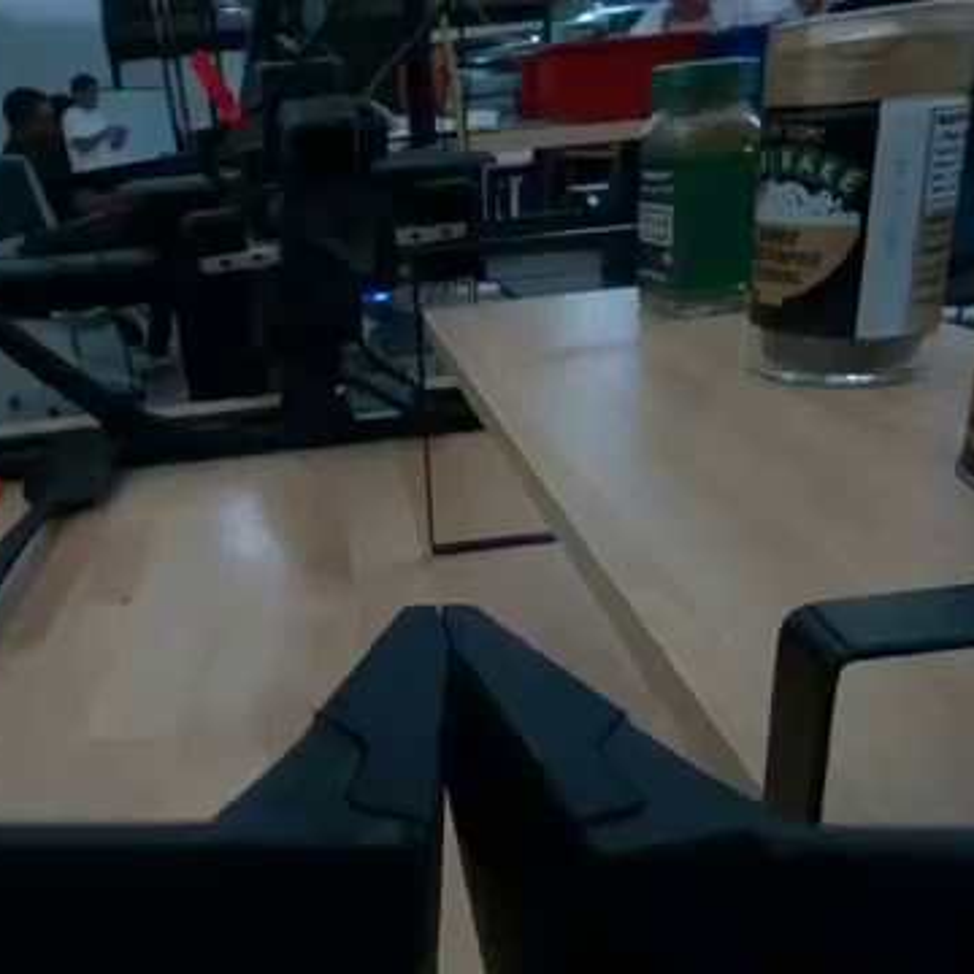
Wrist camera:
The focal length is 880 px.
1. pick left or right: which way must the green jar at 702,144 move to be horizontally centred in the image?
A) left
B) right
A) left
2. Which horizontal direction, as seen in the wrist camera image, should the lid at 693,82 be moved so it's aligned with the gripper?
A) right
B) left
B) left
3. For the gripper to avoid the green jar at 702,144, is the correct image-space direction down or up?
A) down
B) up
A) down
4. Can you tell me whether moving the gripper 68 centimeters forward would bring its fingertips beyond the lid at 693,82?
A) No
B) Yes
B) Yes
